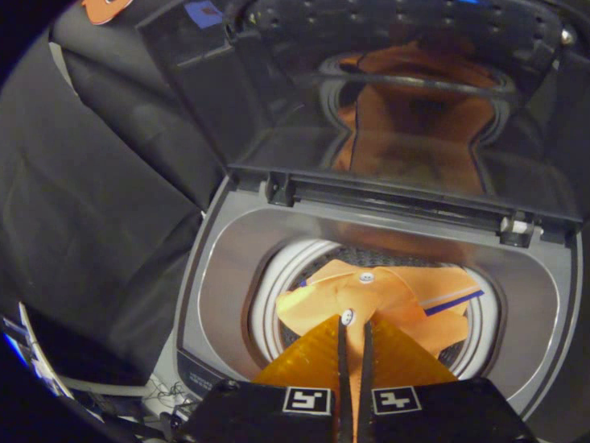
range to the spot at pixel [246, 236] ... 27.2 centimetres.
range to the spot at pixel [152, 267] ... 101.0 centimetres.
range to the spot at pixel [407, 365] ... 9.1 centimetres.
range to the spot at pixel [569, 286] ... 12.0 centimetres.
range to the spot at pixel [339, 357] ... 10.6 centimetres.
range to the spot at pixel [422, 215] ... 20.3 centimetres.
